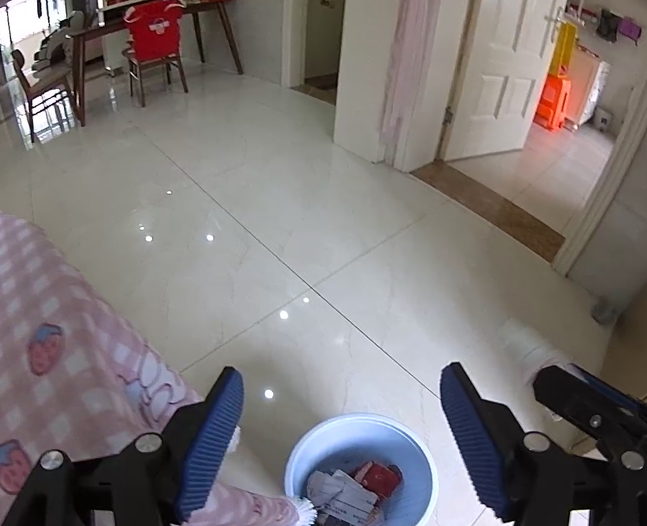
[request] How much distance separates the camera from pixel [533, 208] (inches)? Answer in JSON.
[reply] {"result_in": 62.0}
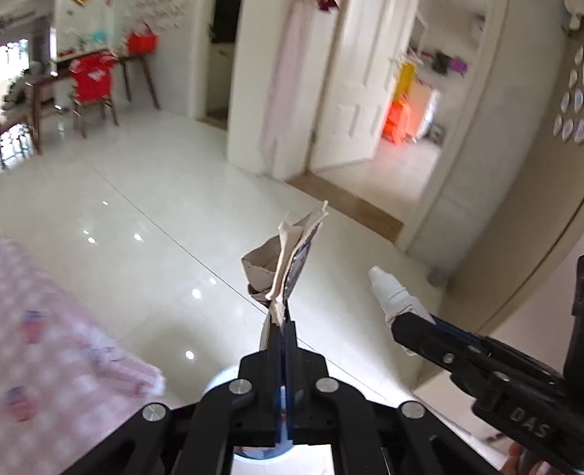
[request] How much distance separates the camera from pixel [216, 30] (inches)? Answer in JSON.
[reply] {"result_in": 79.3}
